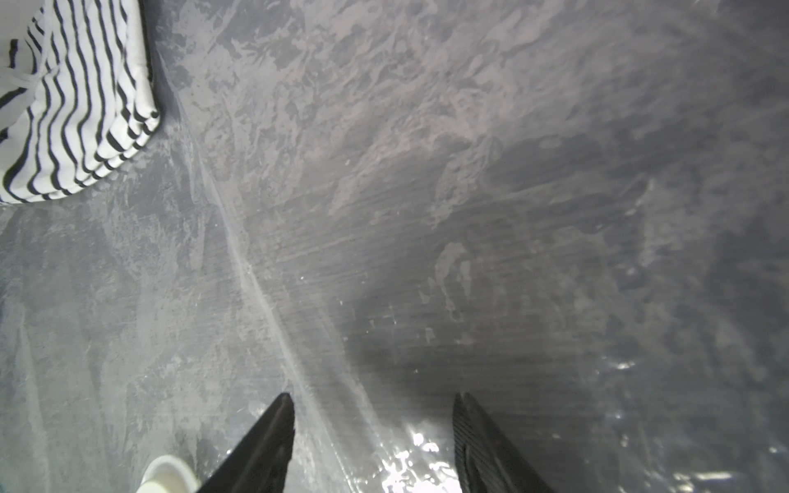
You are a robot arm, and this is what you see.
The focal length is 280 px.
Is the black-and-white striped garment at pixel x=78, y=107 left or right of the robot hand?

left

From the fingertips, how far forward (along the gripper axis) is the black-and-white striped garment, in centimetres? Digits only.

17.7

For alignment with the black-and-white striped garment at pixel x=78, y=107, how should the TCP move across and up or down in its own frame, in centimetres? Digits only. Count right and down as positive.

-24.2, -8.4

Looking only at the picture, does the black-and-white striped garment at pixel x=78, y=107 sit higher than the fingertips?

yes

